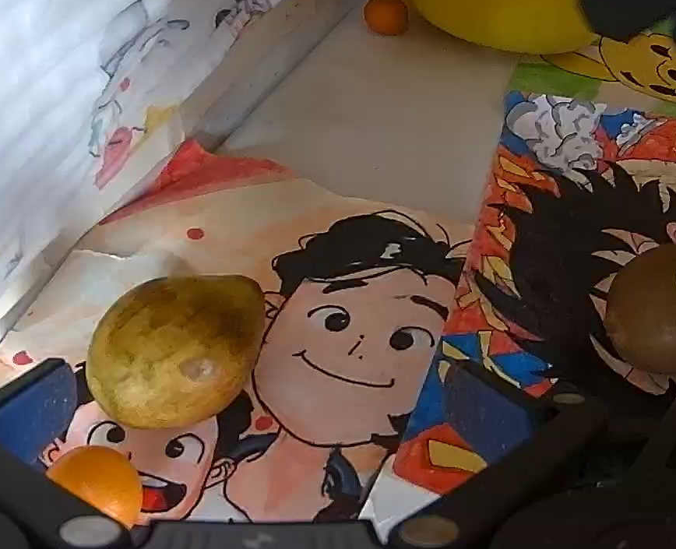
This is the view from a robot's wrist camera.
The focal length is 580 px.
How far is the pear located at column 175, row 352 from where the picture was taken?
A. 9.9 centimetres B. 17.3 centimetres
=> B
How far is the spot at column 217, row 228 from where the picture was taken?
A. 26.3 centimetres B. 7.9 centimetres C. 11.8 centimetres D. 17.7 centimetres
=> A
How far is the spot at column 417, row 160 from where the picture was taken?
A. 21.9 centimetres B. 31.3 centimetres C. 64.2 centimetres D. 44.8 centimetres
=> B
